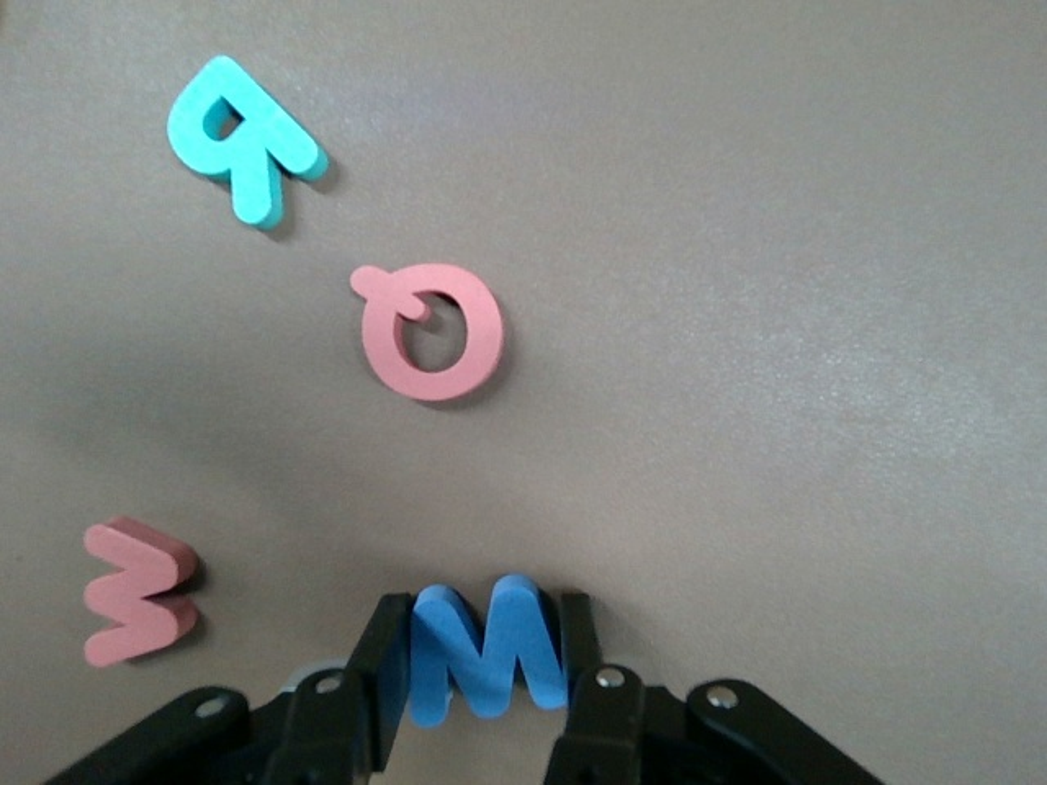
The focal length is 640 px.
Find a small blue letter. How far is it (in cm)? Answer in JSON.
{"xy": [223, 94], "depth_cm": 14.5}
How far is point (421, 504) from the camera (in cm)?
15.5
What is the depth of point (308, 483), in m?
0.156
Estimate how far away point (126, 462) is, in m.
0.158
